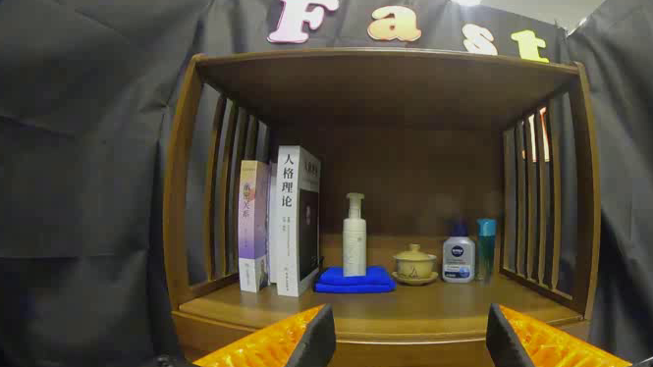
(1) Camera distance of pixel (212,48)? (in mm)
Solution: 1186mm
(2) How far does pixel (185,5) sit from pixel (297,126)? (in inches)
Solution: 39.1in
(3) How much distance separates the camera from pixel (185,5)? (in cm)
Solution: 108.2cm
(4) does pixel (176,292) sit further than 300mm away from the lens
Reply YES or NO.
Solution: YES
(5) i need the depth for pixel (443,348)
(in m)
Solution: 0.288m
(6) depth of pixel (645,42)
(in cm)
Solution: 65.9cm
